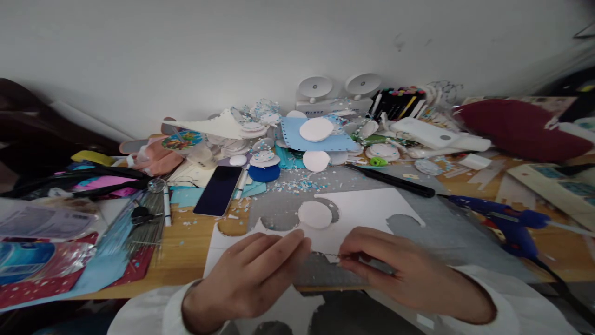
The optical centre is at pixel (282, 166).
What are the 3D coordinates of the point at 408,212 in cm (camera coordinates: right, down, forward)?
(25.6, 12.3, 29.9)

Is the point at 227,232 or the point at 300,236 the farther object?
the point at 227,232

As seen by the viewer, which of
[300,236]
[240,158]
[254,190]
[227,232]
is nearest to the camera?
[300,236]

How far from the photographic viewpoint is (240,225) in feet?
0.993

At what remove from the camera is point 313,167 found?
0.379 meters

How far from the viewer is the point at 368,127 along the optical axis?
40.4cm

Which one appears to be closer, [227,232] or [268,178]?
[227,232]

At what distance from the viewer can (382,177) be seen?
0.355 meters

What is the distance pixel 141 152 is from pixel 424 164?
2.547 ft

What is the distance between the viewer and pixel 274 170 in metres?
0.396

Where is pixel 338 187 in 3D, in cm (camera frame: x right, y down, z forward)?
(13.6, 6.4, 35.4)

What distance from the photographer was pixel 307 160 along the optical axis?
38.0 centimetres

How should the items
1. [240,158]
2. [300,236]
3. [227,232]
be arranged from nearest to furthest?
[300,236] < [227,232] < [240,158]

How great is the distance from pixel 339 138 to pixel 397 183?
0.652 ft

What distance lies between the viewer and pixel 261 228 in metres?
0.294

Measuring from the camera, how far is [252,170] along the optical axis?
0.389 metres

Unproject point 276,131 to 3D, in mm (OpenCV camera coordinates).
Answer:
(-17, -140, 436)

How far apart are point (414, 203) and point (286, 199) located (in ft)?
0.893

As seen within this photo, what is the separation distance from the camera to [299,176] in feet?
1.265

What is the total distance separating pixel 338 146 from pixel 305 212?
0.227 meters

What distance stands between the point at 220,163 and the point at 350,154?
1.207 ft

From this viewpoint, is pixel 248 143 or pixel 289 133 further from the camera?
pixel 248 143

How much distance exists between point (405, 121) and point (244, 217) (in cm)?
54.4
